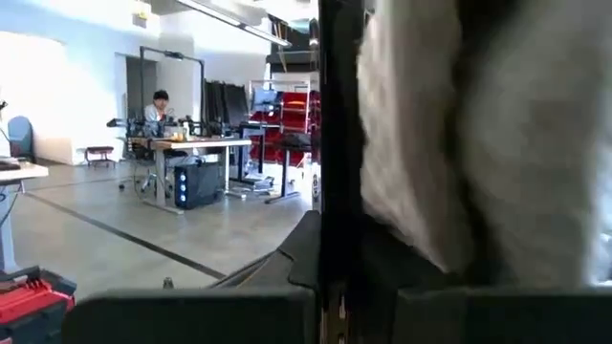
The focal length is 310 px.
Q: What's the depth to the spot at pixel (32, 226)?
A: about 2.886 metres
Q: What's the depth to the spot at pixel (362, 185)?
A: about 0.087 metres
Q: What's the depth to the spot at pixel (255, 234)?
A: about 2.895 metres
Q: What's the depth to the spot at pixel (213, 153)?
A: about 3.814 metres
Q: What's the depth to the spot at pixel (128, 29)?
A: about 4.591 metres
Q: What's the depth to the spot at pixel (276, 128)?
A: about 4.013 metres
